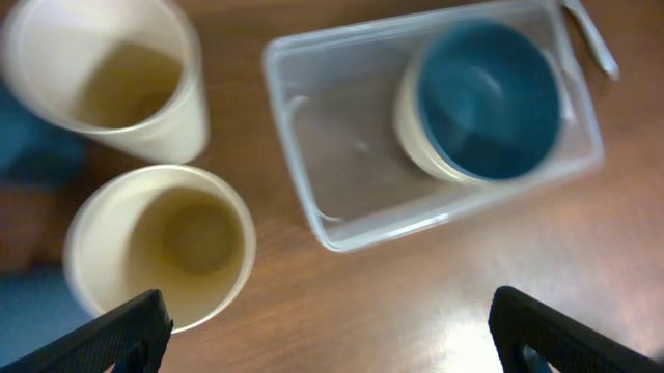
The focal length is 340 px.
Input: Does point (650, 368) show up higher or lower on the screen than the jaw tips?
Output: Lower
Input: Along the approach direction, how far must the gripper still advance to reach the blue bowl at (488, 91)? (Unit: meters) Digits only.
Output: 0.341
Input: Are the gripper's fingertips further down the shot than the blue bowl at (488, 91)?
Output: Yes
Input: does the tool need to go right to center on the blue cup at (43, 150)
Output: No
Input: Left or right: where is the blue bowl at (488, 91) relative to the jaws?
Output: right
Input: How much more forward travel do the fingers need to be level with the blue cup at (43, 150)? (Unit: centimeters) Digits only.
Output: 17.7
